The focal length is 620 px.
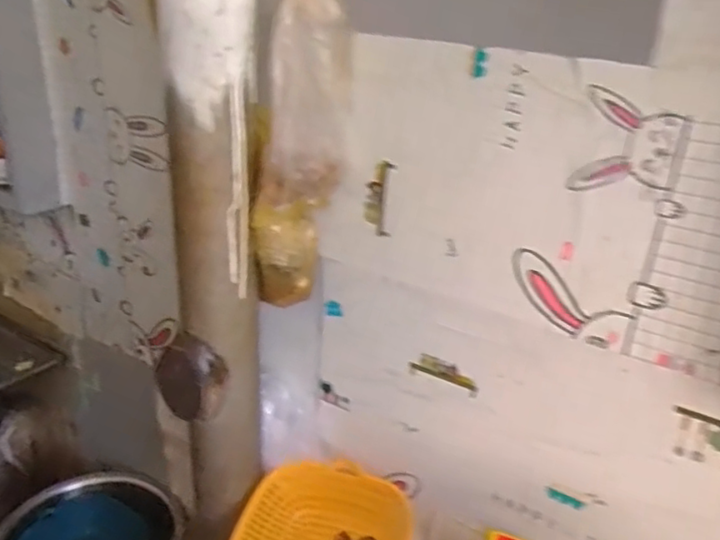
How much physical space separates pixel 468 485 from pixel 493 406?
0.479 feet

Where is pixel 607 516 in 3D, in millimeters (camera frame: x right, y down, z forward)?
(307, 305, 761)

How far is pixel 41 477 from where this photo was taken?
1.577 m

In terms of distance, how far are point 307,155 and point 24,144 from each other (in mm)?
763

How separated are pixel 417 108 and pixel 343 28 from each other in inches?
4.90

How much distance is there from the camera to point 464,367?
31.97 inches

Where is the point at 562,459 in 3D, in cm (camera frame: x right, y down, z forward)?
(25.5, 23.8, 77.1)

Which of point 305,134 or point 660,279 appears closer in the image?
point 660,279

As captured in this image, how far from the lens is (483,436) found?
0.827m

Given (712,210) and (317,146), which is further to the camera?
(317,146)

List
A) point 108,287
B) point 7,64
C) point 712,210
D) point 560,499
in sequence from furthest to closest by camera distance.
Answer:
point 108,287 → point 7,64 → point 560,499 → point 712,210

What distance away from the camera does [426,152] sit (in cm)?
74.9

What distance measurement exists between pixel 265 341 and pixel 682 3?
2.184 feet

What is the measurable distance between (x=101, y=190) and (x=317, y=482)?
0.725m

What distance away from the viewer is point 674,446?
0.684 meters

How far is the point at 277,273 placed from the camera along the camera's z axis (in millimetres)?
800

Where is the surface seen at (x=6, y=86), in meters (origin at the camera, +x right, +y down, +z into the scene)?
(-0.642, -0.333, 1.130)

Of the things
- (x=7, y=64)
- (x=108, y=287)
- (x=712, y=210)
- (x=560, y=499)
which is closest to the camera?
(x=712, y=210)

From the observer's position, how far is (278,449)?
38.12 inches

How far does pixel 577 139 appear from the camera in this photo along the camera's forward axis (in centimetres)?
64.5

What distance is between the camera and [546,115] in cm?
65.7

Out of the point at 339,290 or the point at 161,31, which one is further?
the point at 339,290

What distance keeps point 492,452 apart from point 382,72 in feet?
1.680
